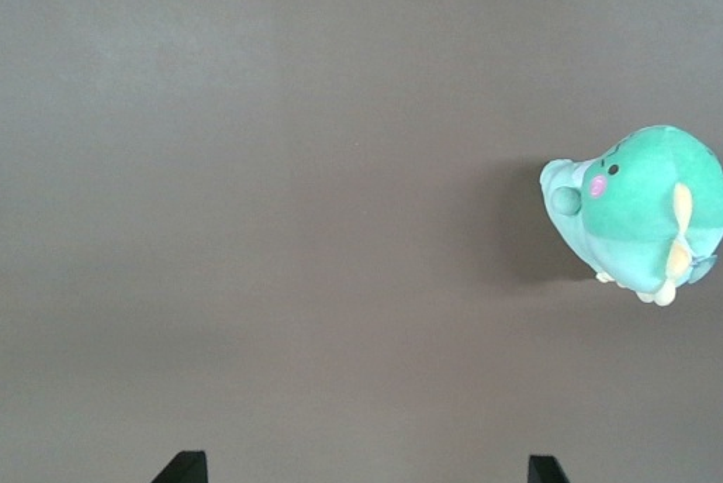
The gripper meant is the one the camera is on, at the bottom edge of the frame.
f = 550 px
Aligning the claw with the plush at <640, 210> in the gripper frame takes 0.171 m right and 0.076 m up.
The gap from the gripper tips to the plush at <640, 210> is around 0.285 m.
